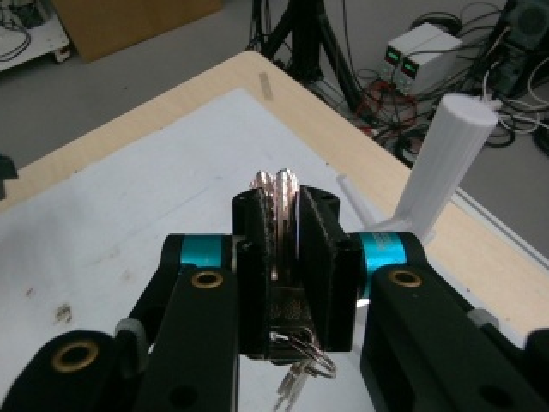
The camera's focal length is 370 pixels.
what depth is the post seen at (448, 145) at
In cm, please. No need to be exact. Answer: approx. 14 centimetres
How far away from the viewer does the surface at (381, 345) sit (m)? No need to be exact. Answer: approx. 0.07 metres
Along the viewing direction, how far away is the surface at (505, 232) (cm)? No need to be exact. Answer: approx. 114 centimetres
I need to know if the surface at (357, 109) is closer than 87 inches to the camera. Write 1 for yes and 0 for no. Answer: 1
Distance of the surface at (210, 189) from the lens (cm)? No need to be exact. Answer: approx. 45 centimetres
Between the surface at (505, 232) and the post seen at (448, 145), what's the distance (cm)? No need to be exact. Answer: approx. 117 centimetres
